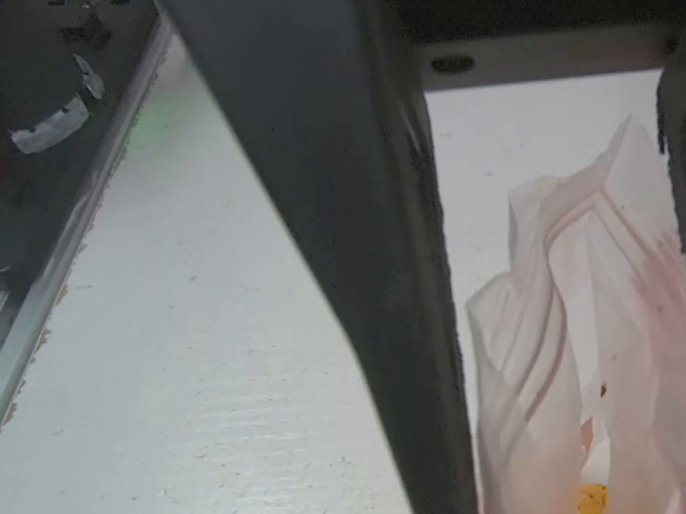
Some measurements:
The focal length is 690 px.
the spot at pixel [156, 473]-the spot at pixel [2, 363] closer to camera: the spot at pixel [156, 473]
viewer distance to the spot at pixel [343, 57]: 0.071 metres
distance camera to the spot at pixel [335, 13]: 0.070 metres
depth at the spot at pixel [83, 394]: 0.291 metres
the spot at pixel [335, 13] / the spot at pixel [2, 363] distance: 0.279 metres
